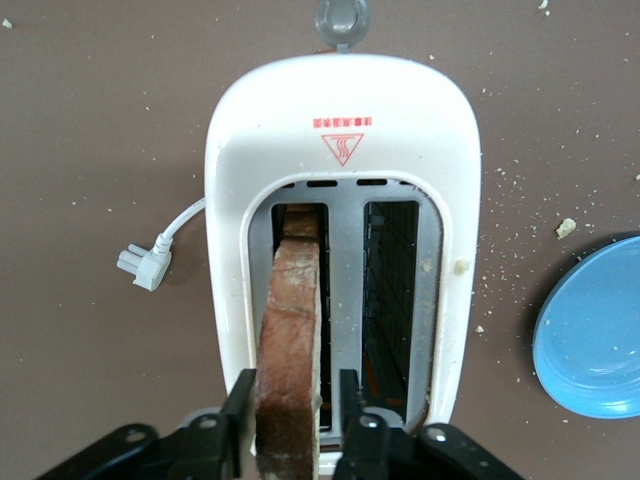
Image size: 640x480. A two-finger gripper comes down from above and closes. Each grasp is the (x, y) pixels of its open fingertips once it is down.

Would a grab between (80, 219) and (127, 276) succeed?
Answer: No

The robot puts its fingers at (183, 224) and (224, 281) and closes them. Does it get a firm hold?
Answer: No

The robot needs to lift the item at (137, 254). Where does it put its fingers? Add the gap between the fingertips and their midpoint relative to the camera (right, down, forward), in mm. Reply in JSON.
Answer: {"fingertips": [[138, 226], [183, 282]], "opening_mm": 61, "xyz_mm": [-141, 10, 336]}

